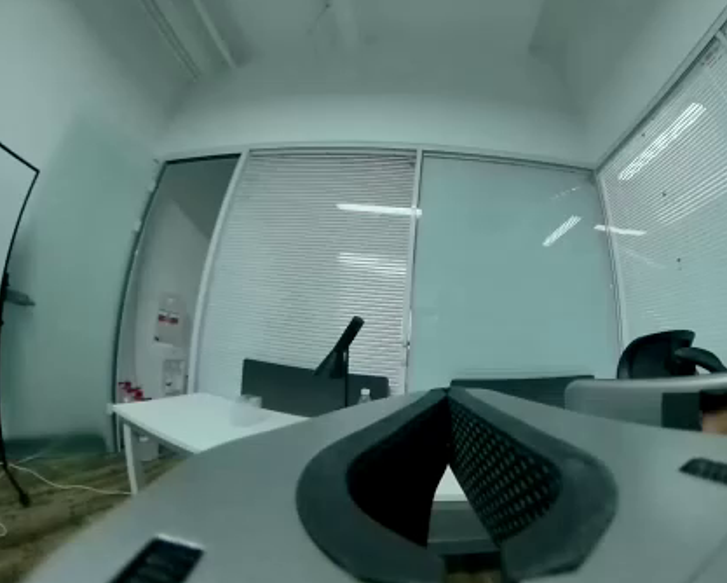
**Question:** Seen from the camera, which is farther off, the spot at pixel (x=637, y=269) or the spot at pixel (x=562, y=32)? Return JSON.
**Answer:** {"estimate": "spot at pixel (x=562, y=32)"}

**Question:** How far back from the lens is the spot at pixel (x=661, y=236)? (Unit: centimeters) Return JSON.
**Answer:** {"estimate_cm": 73.8}

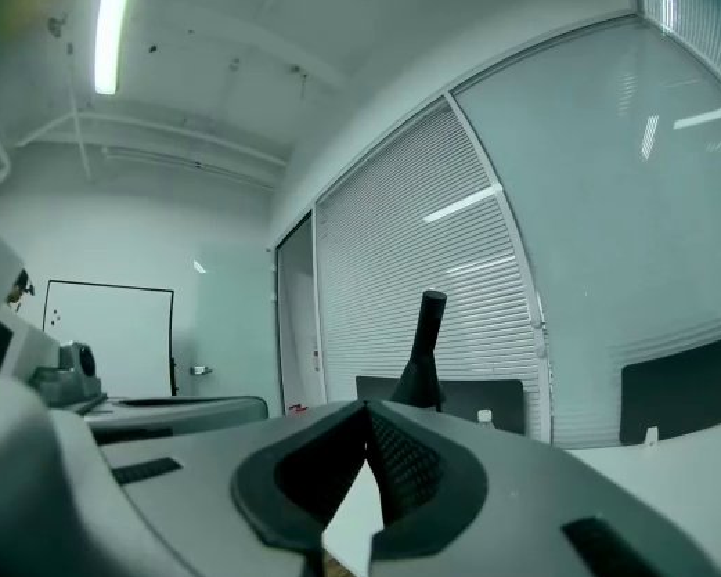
**Question:** Seen from the camera, which is farther off, the spot at pixel (x=224, y=220) or the lamp @ (x=420, y=354)? Return JSON.
**Answer:** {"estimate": "spot at pixel (x=224, y=220)"}

**Question:** How far back from the lens is the spot at pixel (x=248, y=179)? (Unit: centimeters) Return JSON.
**Answer:** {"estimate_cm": 238.7}

